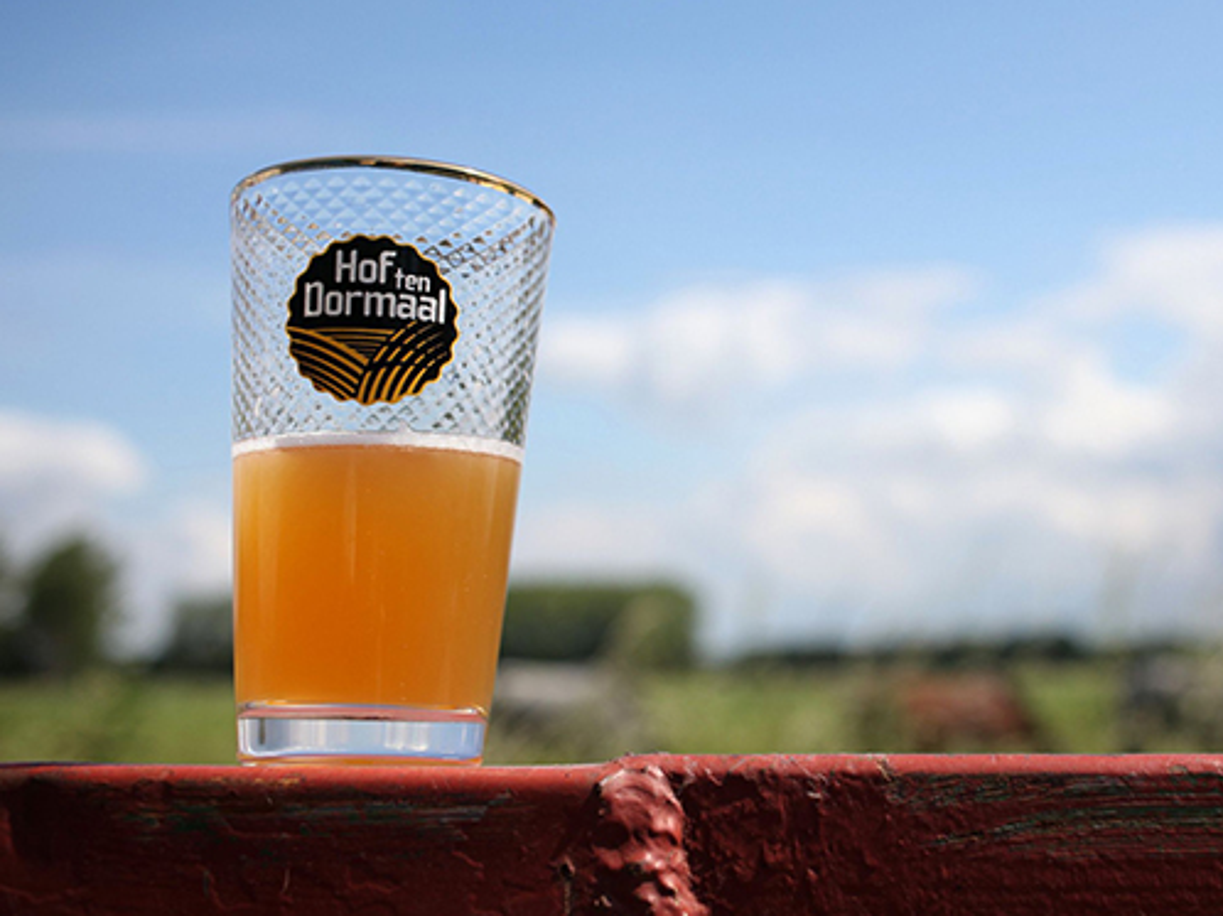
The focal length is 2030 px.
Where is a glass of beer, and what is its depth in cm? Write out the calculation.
Position in the image: (376, 453)
Edge pixels: (357, 757), (396, 158)
Span in the image = sqrt((396 - 357)^2 + (757 - 158)^2) = 600 px
Physical span ≈ 15.1 cm
Depth = focal length * physical span / span in the image = 2030 * 15.1 / 600 = 51.1 cm
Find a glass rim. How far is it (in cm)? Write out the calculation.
Position in the image: (399, 165)
Edge pixels: (241, 180), (553, 209)
Span in the image = sqrt((553 - 241)^2 + (209 - 180)^2) = 313 px
Physical span ≈ 8.1 cm
Depth = focal length * physical span / span in the image = 2030 * 8.1 / 313 = 52.5 cm
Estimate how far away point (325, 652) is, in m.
0.498
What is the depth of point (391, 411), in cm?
50.9
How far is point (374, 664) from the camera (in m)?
0.498
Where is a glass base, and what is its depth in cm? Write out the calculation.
Position in the image: (359, 735)
Edge pixels: (239, 733), (482, 737)
Span in the image = sqrt((482 - 239)^2 + (737 - 733)^2) = 243 px
Physical span ≈ 5.9 cm
Depth = focal length * physical span / span in the image = 2030 * 5.9 / 243 = 49.3 cm
